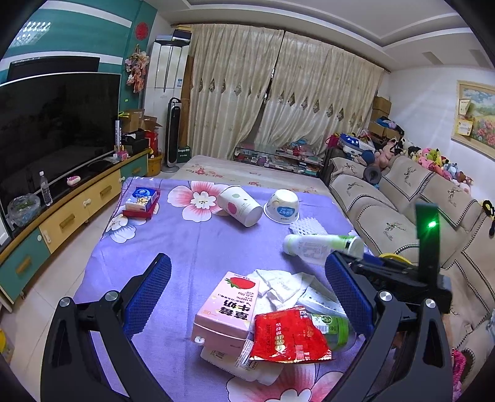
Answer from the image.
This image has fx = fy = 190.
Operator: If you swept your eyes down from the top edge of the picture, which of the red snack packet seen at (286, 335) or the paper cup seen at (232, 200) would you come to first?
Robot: The paper cup
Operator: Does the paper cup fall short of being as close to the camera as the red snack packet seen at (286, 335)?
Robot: Yes
